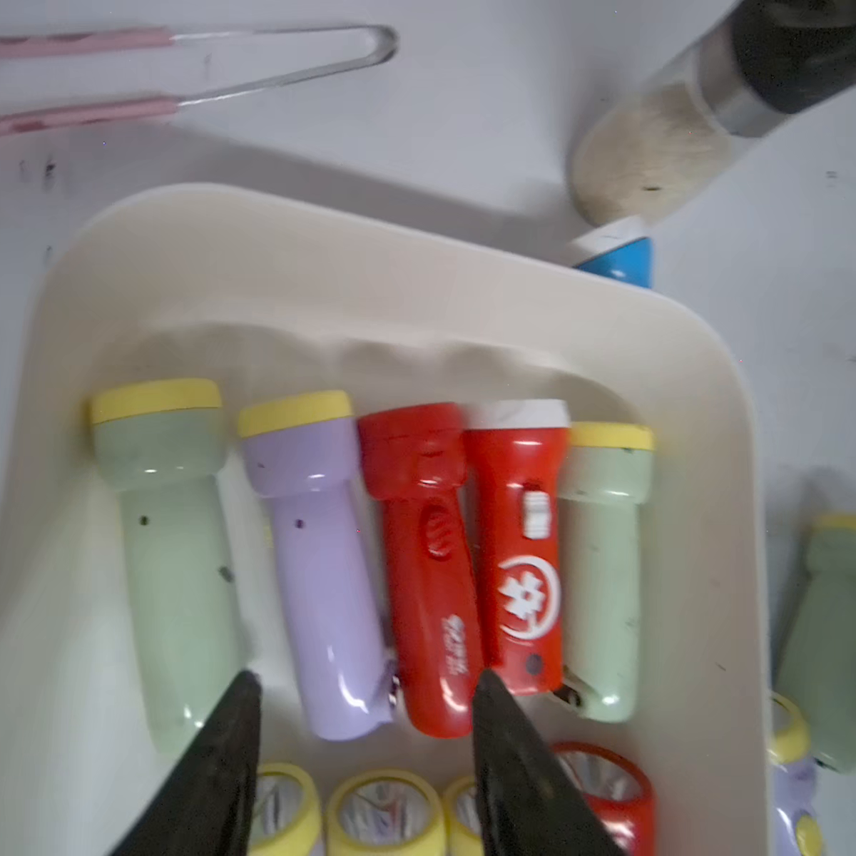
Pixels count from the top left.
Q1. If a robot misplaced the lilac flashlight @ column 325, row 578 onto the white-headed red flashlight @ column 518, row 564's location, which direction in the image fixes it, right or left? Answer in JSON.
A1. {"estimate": "left"}

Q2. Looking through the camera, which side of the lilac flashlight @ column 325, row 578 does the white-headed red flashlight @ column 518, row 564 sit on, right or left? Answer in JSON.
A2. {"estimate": "right"}

